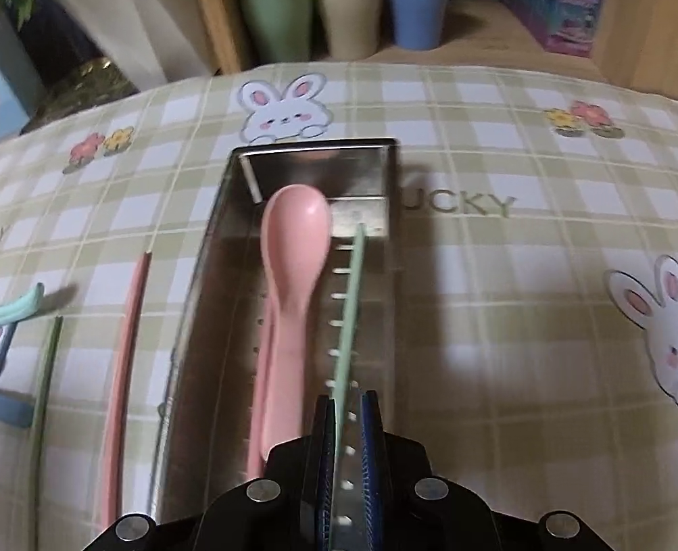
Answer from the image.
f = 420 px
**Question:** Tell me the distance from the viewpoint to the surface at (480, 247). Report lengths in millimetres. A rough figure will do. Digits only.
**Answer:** 229

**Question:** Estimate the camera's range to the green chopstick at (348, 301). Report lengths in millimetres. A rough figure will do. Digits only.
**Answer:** 213

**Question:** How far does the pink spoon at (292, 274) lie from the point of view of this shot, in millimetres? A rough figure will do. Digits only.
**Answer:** 216

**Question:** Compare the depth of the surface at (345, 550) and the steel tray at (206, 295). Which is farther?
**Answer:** steel tray at (206, 295)

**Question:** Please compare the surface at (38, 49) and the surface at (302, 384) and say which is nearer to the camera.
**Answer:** surface at (302, 384)

